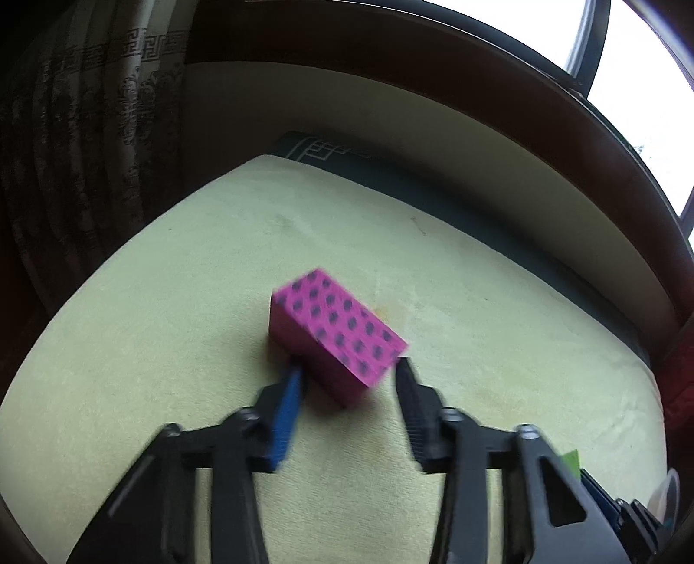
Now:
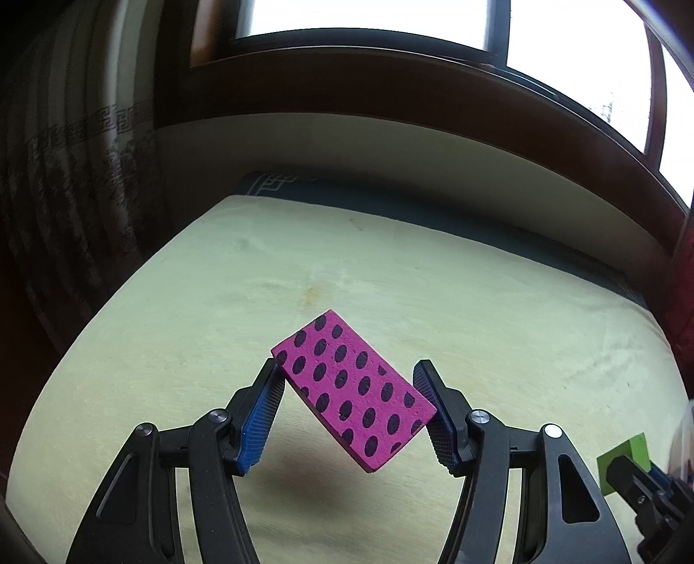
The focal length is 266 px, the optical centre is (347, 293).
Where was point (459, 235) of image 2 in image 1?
[517, 263]
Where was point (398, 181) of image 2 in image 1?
[458, 183]
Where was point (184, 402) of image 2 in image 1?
hidden
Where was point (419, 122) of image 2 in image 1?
[498, 128]
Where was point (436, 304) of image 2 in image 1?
[505, 348]
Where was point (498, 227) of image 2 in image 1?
[546, 258]
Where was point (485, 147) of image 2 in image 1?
[555, 174]
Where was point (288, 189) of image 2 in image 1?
[338, 162]
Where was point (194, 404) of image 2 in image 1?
hidden
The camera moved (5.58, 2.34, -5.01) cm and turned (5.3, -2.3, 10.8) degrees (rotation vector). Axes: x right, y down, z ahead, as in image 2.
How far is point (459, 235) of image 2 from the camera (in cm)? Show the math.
In image 1: (517, 263)
Lens distortion: too large to triangulate
Depth ≈ 29.6 cm
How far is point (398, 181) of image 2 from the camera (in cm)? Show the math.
In image 1: (458, 183)
Lens distortion: too large to triangulate
Depth ≈ 36.7 cm
